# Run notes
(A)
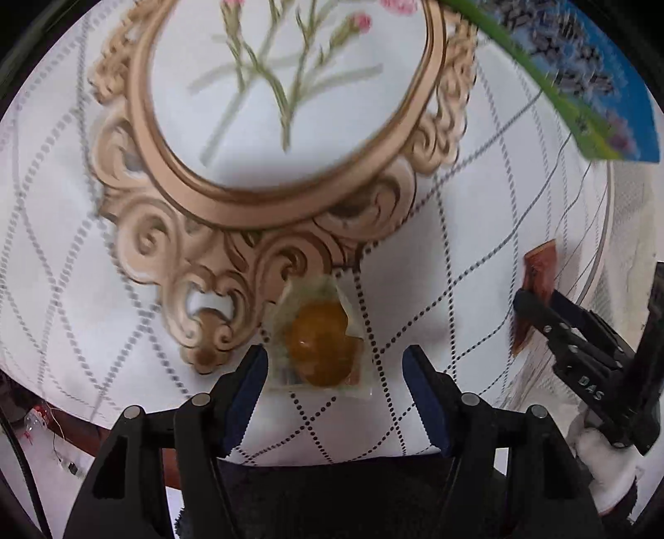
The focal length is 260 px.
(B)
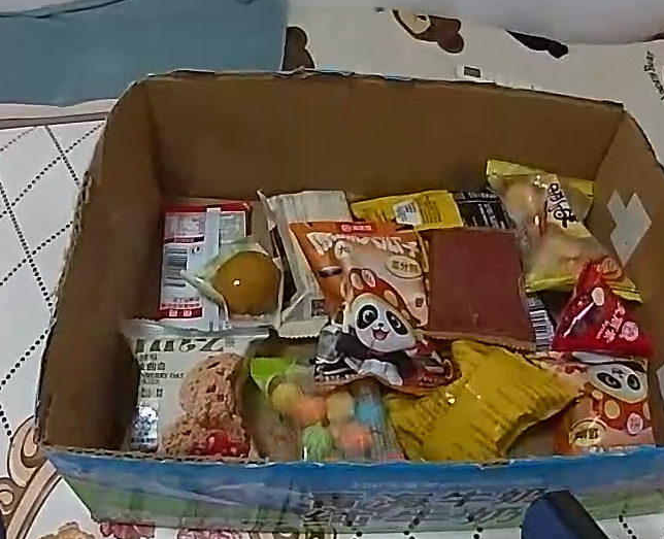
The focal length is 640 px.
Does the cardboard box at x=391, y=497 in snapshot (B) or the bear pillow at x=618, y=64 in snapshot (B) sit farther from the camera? the bear pillow
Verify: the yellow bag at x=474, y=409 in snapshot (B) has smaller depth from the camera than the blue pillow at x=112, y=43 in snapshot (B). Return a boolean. true
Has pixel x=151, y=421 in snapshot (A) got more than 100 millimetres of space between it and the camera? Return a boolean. false
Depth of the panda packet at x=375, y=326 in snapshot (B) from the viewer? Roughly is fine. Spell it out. three hundred twelve millimetres
